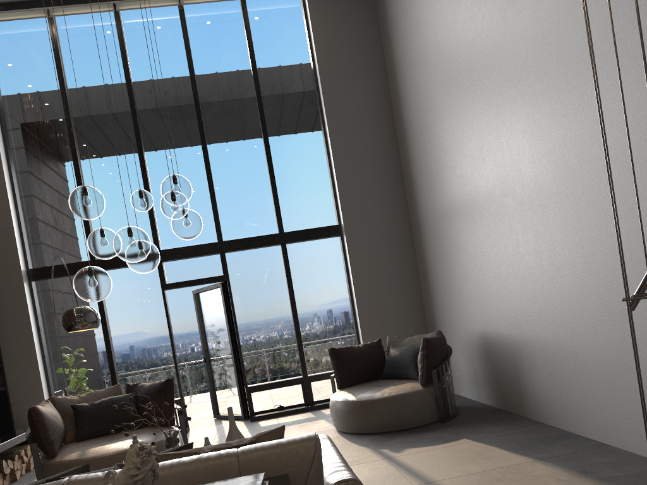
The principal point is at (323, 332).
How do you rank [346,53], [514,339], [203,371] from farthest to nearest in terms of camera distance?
[203,371] > [346,53] > [514,339]

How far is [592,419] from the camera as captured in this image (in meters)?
4.21

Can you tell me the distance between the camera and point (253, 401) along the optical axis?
7803 millimetres

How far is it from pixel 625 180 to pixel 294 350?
514 centimetres

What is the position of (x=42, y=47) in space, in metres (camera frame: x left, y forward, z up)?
(3.77, 7.42, 3.83)

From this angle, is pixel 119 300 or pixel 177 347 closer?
pixel 119 300

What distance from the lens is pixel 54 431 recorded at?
5167 mm

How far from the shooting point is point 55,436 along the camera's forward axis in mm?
5147

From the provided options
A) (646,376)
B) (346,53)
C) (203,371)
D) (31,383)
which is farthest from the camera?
(203,371)

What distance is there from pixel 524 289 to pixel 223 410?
4925 mm

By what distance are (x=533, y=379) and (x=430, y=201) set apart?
2831 mm

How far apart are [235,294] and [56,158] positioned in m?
3.01

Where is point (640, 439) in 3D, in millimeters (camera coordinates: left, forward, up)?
(-2124, 3707, -716)

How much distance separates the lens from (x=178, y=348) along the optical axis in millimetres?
24853

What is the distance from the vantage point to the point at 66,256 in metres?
7.49

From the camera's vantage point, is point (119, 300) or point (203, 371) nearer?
point (119, 300)

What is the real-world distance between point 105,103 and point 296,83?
2.64 m

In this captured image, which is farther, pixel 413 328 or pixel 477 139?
pixel 413 328

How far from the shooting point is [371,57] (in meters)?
7.72

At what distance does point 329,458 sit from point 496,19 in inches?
160

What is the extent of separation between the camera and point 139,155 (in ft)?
24.6

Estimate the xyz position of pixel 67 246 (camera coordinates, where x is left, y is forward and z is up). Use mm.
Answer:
(3470, 7490, 1164)

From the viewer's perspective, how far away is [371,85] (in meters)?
7.72
